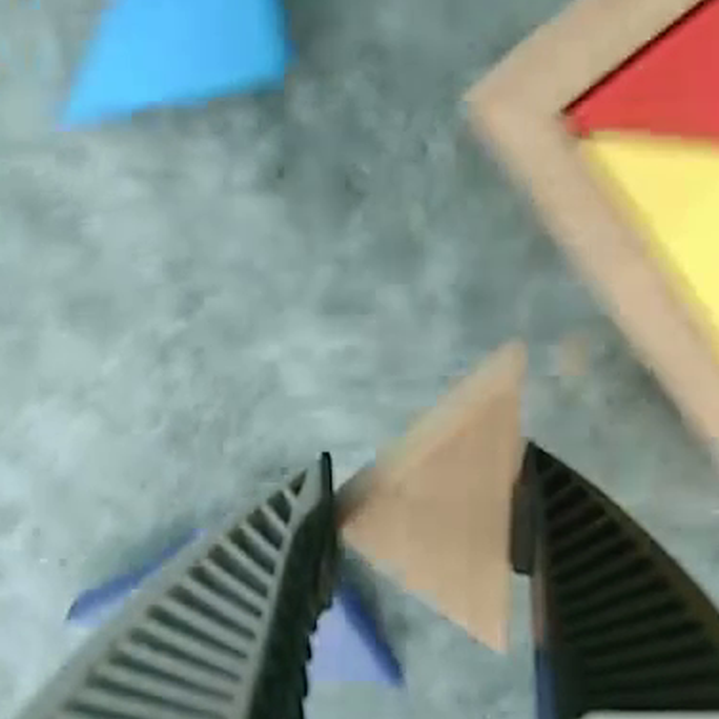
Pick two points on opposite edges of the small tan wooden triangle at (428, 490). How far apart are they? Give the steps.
Real span ≈ 2.4 cm
Endpoints: (345, 484), (512, 497)
Span in the image = √((512 - 345)² + (497 - 484)²) = 168 px
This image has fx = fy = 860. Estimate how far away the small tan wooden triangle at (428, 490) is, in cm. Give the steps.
Distance from the camera = focal length × real span / span in the image = 860 × 2.4 / 168 = 12.3 cm
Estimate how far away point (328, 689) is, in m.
0.187
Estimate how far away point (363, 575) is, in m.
0.174
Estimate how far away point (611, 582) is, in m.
0.098
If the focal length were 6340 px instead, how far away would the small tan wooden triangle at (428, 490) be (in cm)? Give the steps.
Distance from the camera = focal length × real span / span in the image = 6340 × 2.4 / 168 = 90.6 cm
